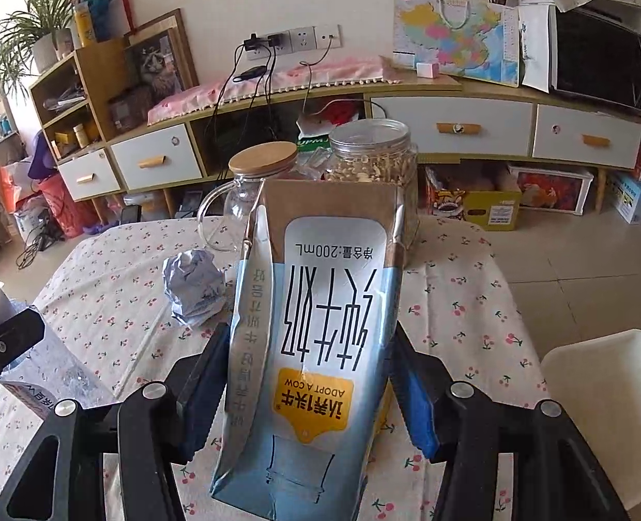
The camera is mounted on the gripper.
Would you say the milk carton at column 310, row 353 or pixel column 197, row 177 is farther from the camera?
pixel column 197, row 177
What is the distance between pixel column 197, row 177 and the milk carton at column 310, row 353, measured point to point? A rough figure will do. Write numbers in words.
one thousand thirty-five millimetres
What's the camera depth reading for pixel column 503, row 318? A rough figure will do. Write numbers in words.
two hundred eighty-seven millimetres
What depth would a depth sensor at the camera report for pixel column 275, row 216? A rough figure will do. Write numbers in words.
one hundred seven millimetres
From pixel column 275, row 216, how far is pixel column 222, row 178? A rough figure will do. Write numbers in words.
nine hundred eighty-six millimetres
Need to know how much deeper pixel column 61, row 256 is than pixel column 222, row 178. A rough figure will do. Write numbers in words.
two hundred four millimetres
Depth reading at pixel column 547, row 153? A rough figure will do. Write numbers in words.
seven hundred forty-three millimetres
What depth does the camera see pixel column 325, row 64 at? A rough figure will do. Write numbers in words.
eight hundred thirty-three millimetres
